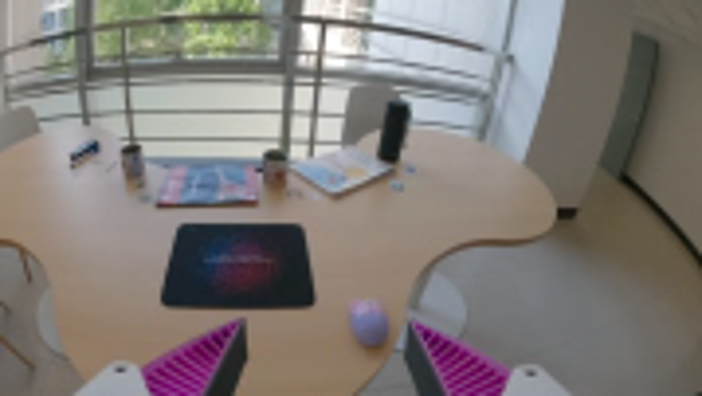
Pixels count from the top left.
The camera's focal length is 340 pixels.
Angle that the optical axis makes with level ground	32°
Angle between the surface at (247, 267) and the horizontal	1°
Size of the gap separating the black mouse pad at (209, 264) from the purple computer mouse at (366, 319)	75 millimeters
